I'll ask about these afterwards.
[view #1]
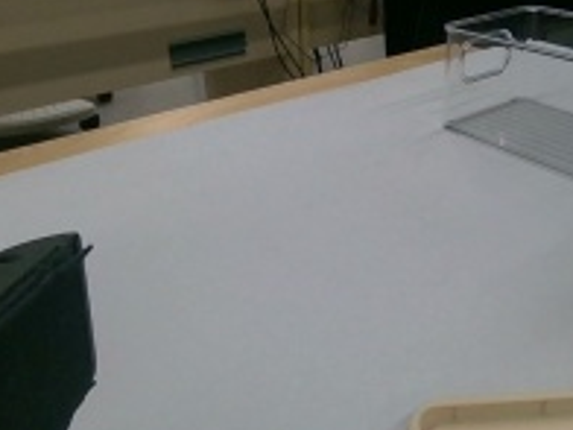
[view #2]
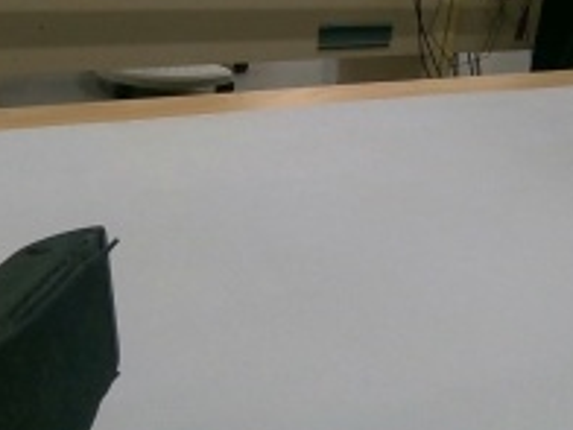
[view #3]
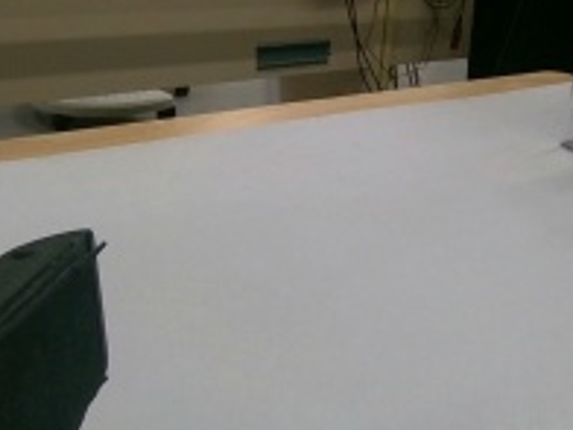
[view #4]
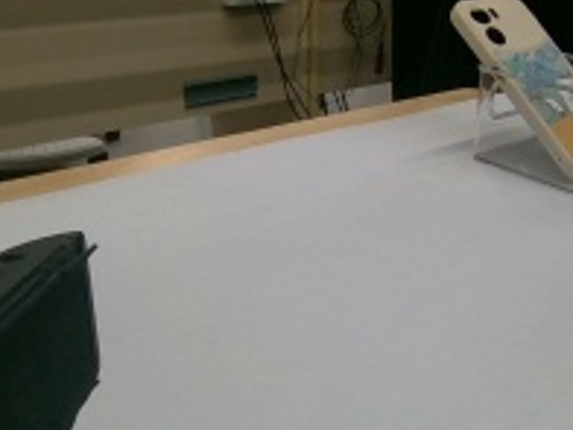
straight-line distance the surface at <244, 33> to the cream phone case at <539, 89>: 128 centimetres
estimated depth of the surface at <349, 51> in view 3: 172 centimetres
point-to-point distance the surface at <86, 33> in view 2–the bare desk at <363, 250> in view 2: 127 centimetres
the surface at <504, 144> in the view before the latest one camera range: 47 centimetres
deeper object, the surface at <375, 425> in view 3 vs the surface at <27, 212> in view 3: the surface at <27, 212> in view 3
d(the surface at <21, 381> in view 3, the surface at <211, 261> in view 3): 25 centimetres
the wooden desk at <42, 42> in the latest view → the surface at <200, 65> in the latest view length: 38 centimetres
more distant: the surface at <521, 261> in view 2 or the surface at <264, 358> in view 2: the surface at <521, 261> in view 2
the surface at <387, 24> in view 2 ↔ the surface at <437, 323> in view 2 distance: 151 centimetres
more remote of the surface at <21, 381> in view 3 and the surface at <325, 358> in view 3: the surface at <325, 358> in view 3
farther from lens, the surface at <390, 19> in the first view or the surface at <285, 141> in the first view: the surface at <390, 19> in the first view
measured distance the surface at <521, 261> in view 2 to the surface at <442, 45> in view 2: 155 centimetres
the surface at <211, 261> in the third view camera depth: 32 centimetres
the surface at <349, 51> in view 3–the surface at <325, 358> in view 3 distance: 156 centimetres
